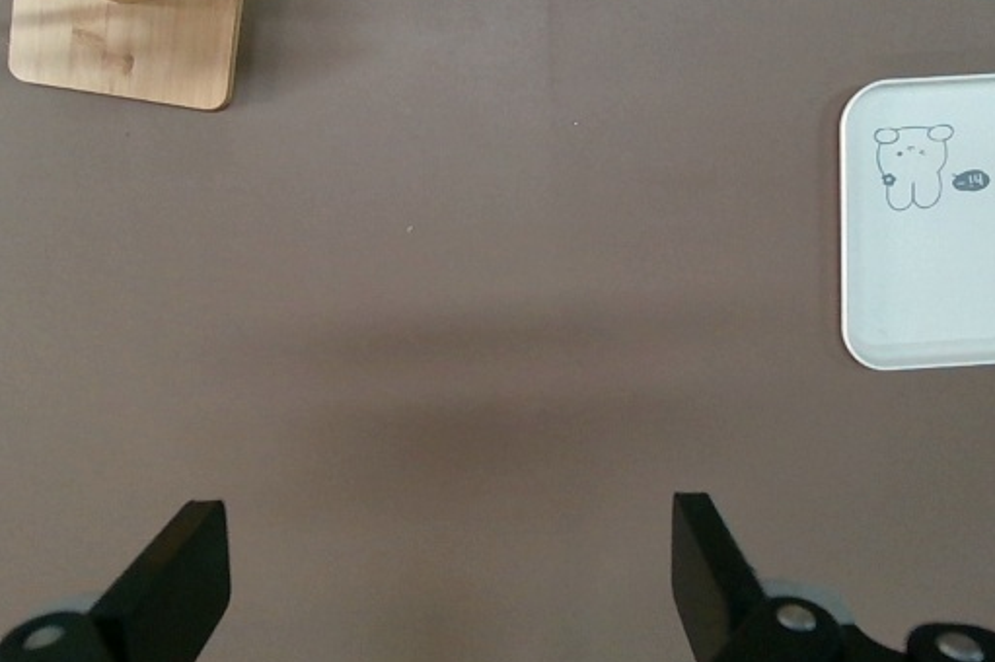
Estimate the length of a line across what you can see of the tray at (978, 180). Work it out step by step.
Actual size: about 21.9 cm
Edge pixels: (980, 76), (980, 363)
Size in pixels = 363 - 76 = 287 px
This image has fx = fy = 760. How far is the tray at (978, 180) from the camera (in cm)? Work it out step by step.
Depth = focal length * actual size / size in pixels = 760 * 21.9 / 287 = 58.0 cm
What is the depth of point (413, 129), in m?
0.561
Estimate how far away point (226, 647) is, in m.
0.604
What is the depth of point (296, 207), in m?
0.567
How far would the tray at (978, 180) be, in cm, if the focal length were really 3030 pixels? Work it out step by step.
Depth = focal length * actual size / size in pixels = 3030 * 21.9 / 287 = 231.2 cm
